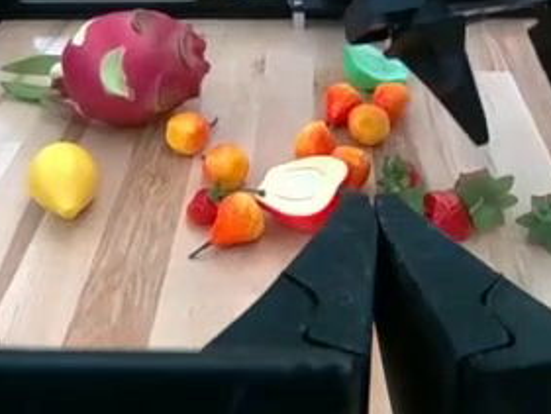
With 12 o'clock as straight ahead, which is closer to the direction of the yellow lemon for a viewer at the camera looking where it looks: 9 o'clock or 3 o'clock?

9 o'clock

Seen from the reverse side of a transparent slide of this photo, which side of the yellow lemon is the strawberry near <440, 199> on: left or right?

Left

